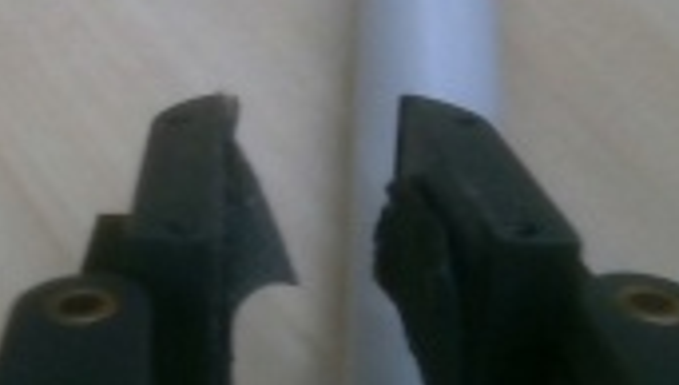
Q1. The point at (x=549, y=331) closer than the point at (x=637, y=259)?
A1. Yes

Q2. The point at (x=410, y=69) — depth? Answer in mm.
A2. 154

Q3. How far back from the lens is the point at (x=446, y=13)? Answer in mm.
A3. 158

